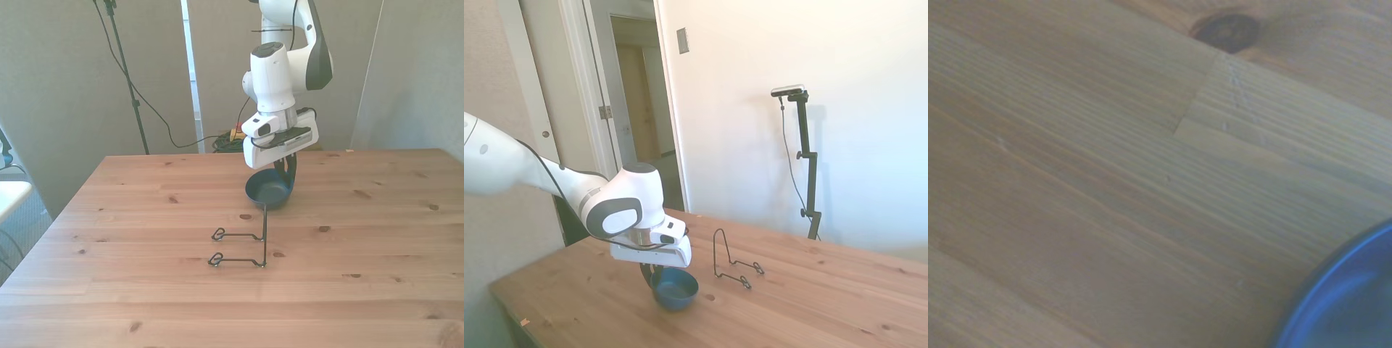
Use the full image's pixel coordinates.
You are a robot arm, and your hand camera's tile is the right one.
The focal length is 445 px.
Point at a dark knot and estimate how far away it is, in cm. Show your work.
Position in the image: (1226, 30)
Opposite edges: (1199, 21), (1255, 39)
Apparent size = √((1255 - 1199)² + (39 - 21)²) = 59 px
Actual size ≈ 2.7 cm
Depth = focal length × actual size / apparent size = 445 × 2.7 / 59 = 20.4 cm
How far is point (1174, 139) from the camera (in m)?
0.197
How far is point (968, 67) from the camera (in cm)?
21.7
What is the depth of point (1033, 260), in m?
0.193
